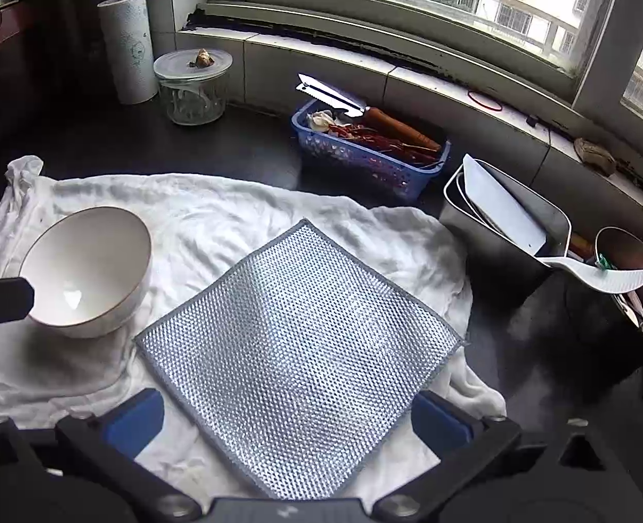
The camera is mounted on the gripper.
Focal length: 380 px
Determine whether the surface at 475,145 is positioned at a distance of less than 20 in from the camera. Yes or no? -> Yes
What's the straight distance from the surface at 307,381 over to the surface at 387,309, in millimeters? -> approx 93 mm
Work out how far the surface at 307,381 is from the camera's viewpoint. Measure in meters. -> I'd say 0.269 m.
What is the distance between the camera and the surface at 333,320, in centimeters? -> It's roughly 30.6 cm from the lens.
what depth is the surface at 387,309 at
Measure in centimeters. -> I'd say 31.5 cm.
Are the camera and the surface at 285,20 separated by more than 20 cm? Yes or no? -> Yes
